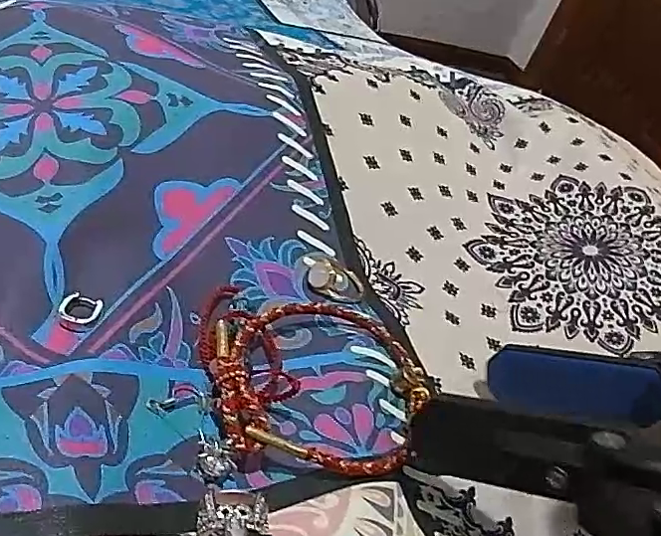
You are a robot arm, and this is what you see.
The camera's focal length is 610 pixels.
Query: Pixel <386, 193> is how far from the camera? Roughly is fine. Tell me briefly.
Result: Looking through the camera, pixel <386, 193> is about 24 cm away.
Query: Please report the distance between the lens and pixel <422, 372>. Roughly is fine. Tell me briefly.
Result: The scene depth at pixel <422, 372> is 18 cm.
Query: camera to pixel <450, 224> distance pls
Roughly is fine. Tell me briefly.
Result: The range from the camera to pixel <450, 224> is 26 cm.
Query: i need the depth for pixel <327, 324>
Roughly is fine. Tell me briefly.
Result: Pixel <327, 324> has a depth from the camera of 19 cm.
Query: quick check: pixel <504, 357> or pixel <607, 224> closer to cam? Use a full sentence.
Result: Checking pixel <504, 357> against pixel <607, 224>, the one with less depth is pixel <504, 357>.
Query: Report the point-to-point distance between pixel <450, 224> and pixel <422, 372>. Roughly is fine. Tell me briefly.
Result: The Euclidean distance from pixel <450, 224> to pixel <422, 372> measures 9 cm.
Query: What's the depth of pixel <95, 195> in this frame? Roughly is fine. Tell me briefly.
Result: Pixel <95, 195> has a depth from the camera of 17 cm.
